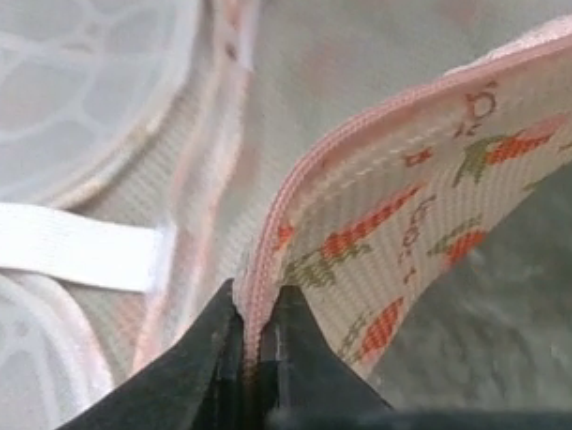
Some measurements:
Could you tell me how far apart pixel (239, 237) and pixel (85, 293) really are in cm?
Answer:
Around 5.8 centimeters
the depth at pixel (85, 293) in cm?
Answer:
Around 27.0 centimeters
depth of pixel (239, 237)
Give it in cm.
Answer:
Around 29.4 centimeters
What's the camera depth reading for pixel (122, 284) in cm?
Answer:
Around 27.4 centimeters
Depth estimate for pixel (497, 387), please. Give it in cm.
Answer:
Around 29.5 centimeters
